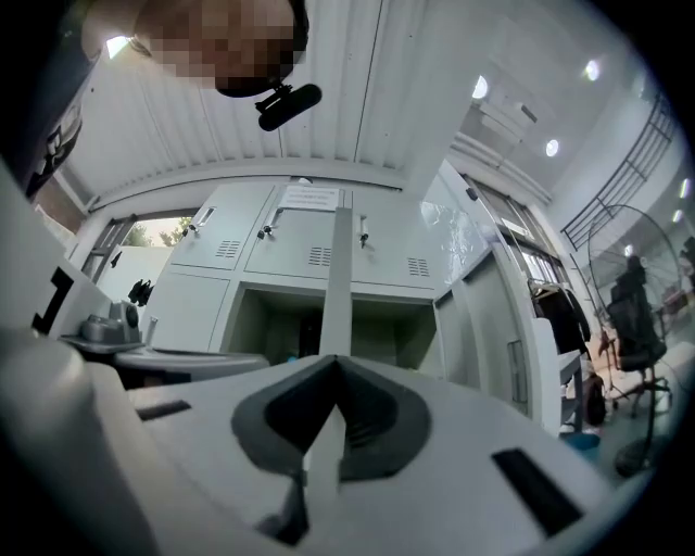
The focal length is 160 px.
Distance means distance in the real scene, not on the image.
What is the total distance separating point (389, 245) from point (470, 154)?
176.62 inches

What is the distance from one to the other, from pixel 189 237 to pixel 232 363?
60.7cm

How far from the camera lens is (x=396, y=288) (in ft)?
1.388

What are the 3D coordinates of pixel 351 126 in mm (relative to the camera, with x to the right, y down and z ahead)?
(97, -1318, 1146)

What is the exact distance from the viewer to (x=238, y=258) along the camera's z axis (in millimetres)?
420

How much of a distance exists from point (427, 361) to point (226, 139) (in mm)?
2277

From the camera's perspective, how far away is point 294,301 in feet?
1.551

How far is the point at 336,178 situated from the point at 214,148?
136.0 centimetres

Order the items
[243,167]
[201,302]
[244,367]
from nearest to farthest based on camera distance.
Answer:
[244,367]
[201,302]
[243,167]

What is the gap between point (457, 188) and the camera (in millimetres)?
1782

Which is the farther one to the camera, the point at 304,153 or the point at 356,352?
the point at 304,153

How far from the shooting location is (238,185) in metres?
0.598

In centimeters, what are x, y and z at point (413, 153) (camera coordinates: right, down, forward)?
(66.0, -110.9, 120.9)

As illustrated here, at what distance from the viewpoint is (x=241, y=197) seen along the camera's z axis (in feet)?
1.827

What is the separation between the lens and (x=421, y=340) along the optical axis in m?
0.519

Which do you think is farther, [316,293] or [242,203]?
[242,203]

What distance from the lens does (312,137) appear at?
48.77 inches
